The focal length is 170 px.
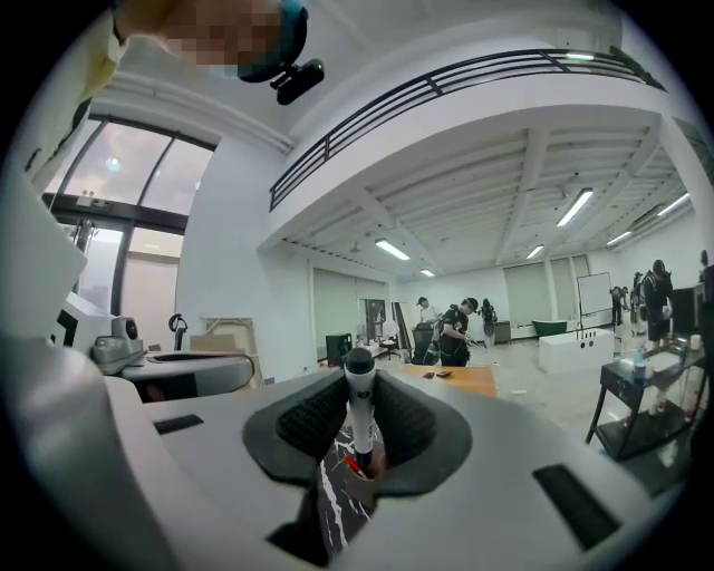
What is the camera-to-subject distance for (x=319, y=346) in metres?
3.633

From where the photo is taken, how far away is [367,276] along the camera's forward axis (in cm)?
499.3

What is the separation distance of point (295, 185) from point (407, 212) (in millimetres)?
1844

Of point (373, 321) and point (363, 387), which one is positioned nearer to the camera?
point (363, 387)

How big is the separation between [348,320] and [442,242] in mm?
3035

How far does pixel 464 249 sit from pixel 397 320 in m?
3.085

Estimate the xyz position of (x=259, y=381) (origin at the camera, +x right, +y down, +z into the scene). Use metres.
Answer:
(-1.611, 1.521, 2.258)

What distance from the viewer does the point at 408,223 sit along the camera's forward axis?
2.758m

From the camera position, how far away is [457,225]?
2.786m

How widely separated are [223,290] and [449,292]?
19.115 feet

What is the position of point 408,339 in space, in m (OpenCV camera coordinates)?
(1.611, 1.743, 5.340)

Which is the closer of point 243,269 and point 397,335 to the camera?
point 243,269

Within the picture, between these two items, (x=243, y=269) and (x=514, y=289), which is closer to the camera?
(x=243, y=269)

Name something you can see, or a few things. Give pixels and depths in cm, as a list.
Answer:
- pen (360, 403): 9.0 cm

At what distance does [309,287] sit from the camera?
3476 millimetres

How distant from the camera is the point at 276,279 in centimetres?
292.7

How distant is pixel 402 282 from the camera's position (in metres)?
5.670

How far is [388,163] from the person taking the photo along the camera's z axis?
4.128 ft
